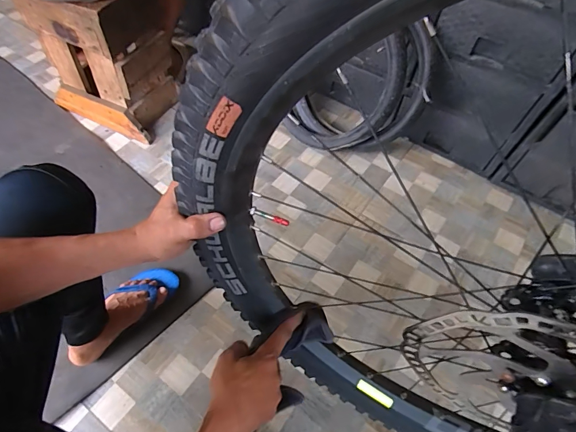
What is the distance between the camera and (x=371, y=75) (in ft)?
4.058

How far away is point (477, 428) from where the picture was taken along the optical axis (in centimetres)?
52.9

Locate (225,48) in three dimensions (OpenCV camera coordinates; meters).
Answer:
(-0.038, -0.098, 0.225)

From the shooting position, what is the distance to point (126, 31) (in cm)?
92.2

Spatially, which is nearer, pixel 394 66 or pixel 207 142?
pixel 207 142

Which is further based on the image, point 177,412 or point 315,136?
point 315,136

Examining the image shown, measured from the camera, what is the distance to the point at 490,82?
1047 mm

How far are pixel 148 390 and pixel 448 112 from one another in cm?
108.0

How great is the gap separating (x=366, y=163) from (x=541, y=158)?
0.447 meters

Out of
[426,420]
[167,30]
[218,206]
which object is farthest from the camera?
[167,30]

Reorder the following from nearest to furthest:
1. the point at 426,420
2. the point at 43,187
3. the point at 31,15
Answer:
1. the point at 43,187
2. the point at 426,420
3. the point at 31,15

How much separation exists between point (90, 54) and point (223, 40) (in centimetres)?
95.8

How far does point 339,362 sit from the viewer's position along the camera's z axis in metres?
0.550

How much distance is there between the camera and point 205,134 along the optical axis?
0.938 ft

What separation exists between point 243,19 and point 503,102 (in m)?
1.047

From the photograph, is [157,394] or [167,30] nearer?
[157,394]

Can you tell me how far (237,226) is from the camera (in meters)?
0.401

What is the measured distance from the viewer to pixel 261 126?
280 mm

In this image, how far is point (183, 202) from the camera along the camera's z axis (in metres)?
0.372

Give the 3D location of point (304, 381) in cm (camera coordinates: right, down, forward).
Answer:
(3.2, 36.4, 82.3)

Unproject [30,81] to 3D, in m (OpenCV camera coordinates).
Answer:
(-0.900, -0.467, 1.257)

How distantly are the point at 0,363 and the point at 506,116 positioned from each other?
121.4 centimetres

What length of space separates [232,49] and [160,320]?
763 mm
